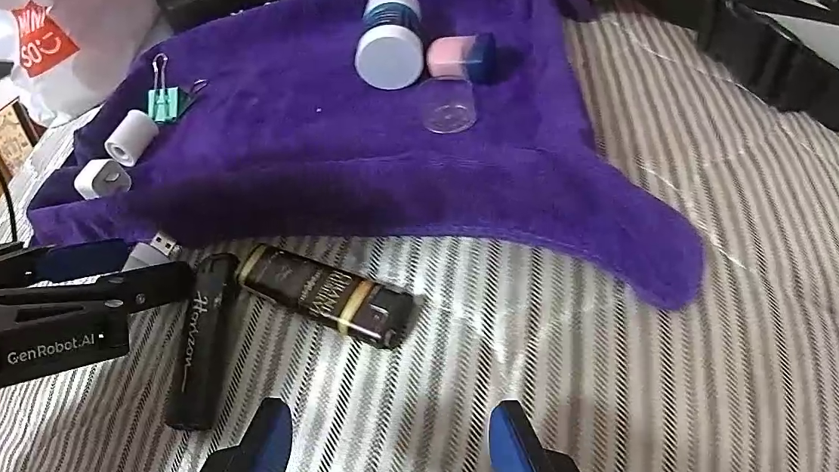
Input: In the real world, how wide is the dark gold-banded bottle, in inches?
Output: about 0.9 inches
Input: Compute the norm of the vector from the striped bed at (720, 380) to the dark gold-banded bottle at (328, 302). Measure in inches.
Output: about 5.7 inches
